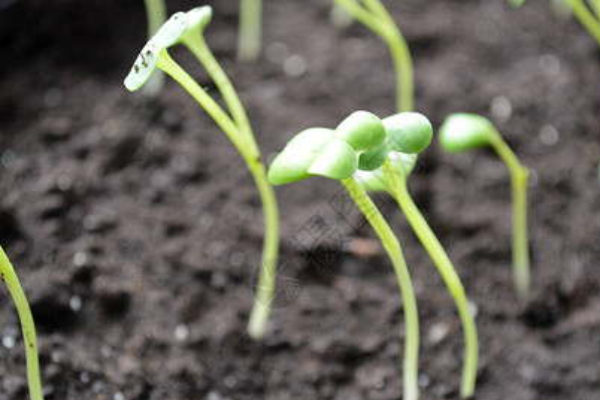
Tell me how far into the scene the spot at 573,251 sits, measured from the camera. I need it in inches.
Around 7.8 inches.
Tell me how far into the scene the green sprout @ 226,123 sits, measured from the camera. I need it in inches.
Around 6.2 inches.
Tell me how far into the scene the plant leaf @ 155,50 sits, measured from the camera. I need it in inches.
Around 5.4 inches.
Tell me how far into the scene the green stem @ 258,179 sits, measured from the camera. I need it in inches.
Around 6.7 inches.
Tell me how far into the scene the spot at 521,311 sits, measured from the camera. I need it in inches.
Around 7.4 inches.
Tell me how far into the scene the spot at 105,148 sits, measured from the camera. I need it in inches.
Around 8.0 inches.
